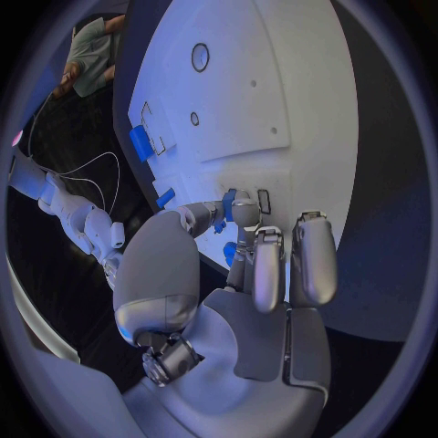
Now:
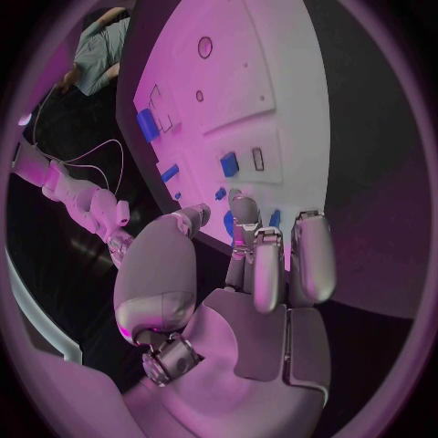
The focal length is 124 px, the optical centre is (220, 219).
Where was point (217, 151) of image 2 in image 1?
[217, 183]
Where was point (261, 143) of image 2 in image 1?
[269, 185]
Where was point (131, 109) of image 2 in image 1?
[126, 122]
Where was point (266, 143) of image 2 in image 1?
[276, 186]
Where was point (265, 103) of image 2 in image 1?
[277, 138]
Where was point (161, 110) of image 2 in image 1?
[154, 131]
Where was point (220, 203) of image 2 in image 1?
[219, 236]
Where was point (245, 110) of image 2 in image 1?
[252, 144]
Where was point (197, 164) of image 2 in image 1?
[195, 192]
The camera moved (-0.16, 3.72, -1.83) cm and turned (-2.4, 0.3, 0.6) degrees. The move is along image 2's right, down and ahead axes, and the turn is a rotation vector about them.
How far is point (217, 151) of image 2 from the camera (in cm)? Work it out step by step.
Match in image 1: (217, 183)
Lens distortion: too large to triangulate
Depth by eye ≈ 16.7 cm
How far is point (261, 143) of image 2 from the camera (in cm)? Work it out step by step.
Match in image 1: (269, 185)
Lens distortion: too large to triangulate
Depth by eye ≈ 12.1 cm
